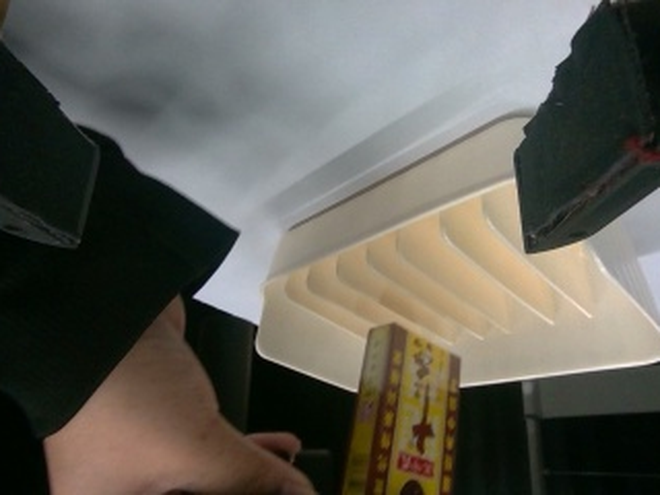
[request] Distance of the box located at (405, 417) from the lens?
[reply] 0.237 m
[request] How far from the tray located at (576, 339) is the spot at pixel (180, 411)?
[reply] 0.237 m
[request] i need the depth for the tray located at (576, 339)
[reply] 0.274 m
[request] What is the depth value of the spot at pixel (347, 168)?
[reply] 0.280 m
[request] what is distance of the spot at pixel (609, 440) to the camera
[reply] 1.689 m
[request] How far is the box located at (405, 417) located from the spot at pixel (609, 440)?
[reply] 1.909 m
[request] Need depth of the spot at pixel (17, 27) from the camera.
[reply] 0.228 m
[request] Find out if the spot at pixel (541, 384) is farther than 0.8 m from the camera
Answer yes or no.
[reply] Yes
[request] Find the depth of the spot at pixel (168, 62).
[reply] 0.233 m
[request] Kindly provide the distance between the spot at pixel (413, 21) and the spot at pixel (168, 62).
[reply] 0.126 m
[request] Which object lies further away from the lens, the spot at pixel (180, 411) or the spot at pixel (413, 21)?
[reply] The spot at pixel (413, 21)
